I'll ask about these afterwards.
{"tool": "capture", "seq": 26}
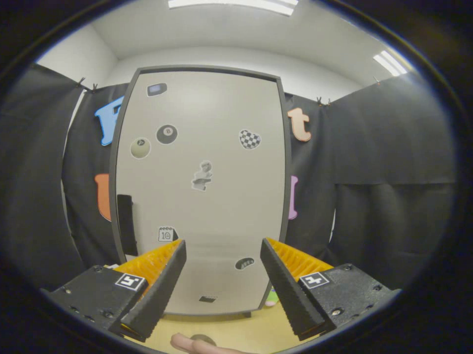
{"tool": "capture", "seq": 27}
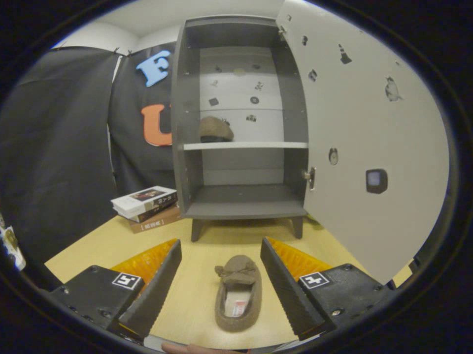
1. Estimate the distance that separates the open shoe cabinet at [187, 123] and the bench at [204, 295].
507 mm
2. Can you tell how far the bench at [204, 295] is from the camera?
241 mm
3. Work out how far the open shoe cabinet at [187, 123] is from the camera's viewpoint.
433 mm
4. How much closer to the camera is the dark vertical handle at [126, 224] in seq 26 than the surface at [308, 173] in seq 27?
131 mm
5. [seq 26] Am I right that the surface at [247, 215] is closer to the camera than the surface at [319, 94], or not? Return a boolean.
True
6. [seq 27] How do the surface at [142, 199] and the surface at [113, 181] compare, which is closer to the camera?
The surface at [142, 199]
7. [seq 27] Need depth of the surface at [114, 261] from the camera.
287 mm
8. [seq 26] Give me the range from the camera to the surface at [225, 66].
320 mm
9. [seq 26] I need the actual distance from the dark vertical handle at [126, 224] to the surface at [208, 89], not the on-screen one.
376 mm
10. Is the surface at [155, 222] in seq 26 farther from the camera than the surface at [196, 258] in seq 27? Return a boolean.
False
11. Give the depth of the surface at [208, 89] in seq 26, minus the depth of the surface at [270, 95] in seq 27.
-285 mm
